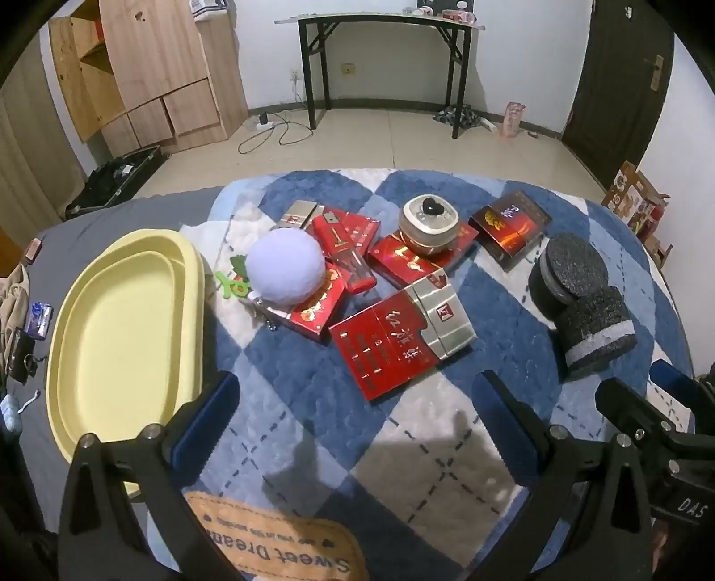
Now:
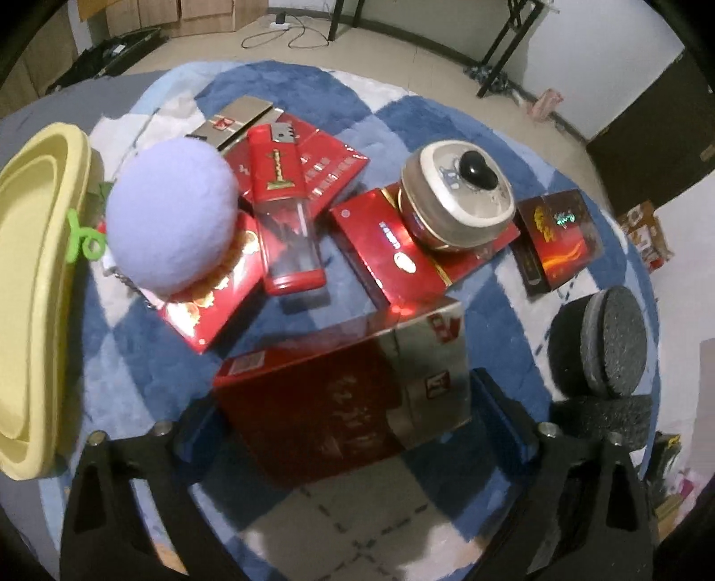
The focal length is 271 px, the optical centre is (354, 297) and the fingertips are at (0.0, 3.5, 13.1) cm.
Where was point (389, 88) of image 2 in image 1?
[379, 172]
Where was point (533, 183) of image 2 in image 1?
[488, 199]
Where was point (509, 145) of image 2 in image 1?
[466, 181]
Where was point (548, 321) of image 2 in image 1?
[526, 280]
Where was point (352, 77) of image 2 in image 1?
[352, 172]
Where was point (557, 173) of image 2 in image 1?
[509, 183]
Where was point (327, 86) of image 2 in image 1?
[340, 183]
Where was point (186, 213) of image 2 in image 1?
[303, 260]
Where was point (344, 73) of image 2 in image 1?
[346, 170]
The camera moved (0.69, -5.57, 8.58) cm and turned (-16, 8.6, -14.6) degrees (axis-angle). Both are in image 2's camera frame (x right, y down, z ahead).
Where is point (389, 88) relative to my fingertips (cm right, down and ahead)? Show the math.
Match in image 1: (379, 172)
Lens distortion: too large to triangulate
Depth by eye: about 14.8 cm
Right of the camera: about 2.5 cm
Down from the camera: about -14.7 cm
From the fingertips = (right, down, depth) - fingertips = (2.5, -14.7, 14.8) - (0.0, 3.5, 13.1) = (2.5, -18.2, 1.7) cm
Between the fingers? no
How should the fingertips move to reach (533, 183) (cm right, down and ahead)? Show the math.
Match in image 1: (488, 199)
Lens distortion: too large to triangulate
Depth by eye: about 15.1 cm
Right of the camera: about 12.9 cm
Down from the camera: about -8.1 cm
From the fingertips = (right, down, depth) - fingertips = (12.9, -8.1, 15.1) - (0.0, 3.5, 13.1) = (12.9, -11.6, 2.0) cm
Between the fingers? no
